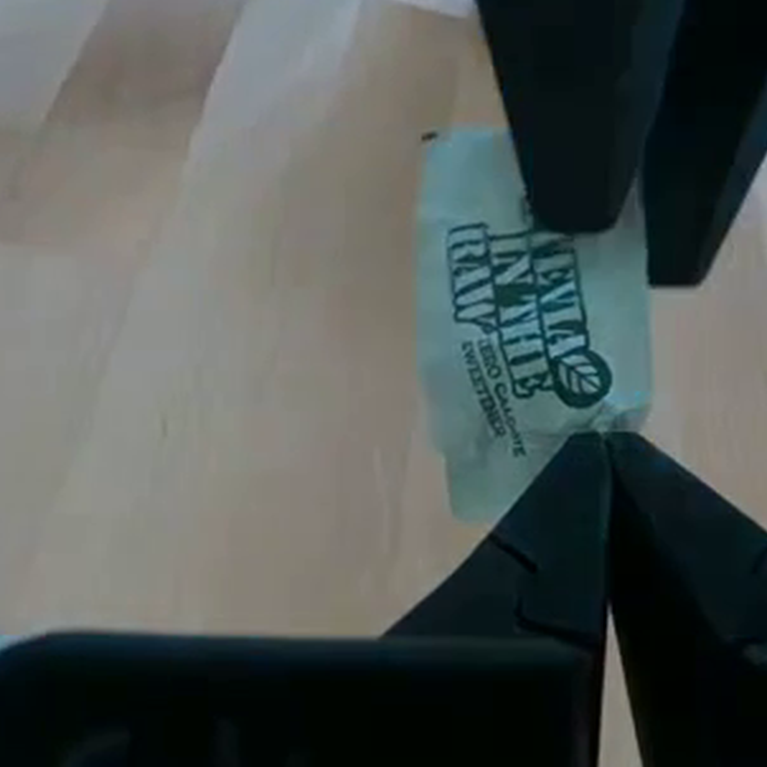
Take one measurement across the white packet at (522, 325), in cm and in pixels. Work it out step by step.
Actual size ≈ 3.3 cm
Edge pixels: (417, 325), (648, 325)
Apparent size = 648 - 417 = 231 px
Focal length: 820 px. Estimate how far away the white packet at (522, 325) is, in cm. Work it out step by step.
Depth = focal length · actual size / apparent size = 820 · 3.3 / 231 = 11.7 cm
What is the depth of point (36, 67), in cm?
29.4
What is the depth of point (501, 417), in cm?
11.5
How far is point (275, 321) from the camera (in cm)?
26.8
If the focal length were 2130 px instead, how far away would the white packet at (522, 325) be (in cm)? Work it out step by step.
Depth = focal length · actual size / apparent size = 2130 · 3.3 / 231 = 30.4 cm
